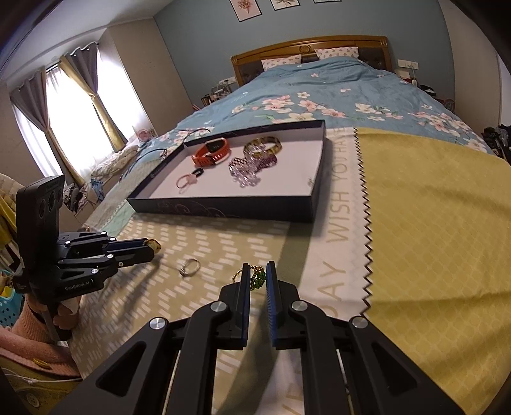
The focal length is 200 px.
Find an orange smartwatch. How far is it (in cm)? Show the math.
Pixel: (220, 147)
Edges: (194, 164), (227, 141)
Apparent size = √((227 - 194)² + (164 - 141)²) = 40 px
True size ≈ 7.0 cm
Depth = focal length × true size / apparent size = 200 × 7.0 / 40 = 35.0 cm
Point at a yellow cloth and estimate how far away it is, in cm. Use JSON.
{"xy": [424, 208], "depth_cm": 13.8}
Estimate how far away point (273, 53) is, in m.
1.565
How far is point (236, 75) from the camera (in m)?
1.924
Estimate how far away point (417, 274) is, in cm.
10.5
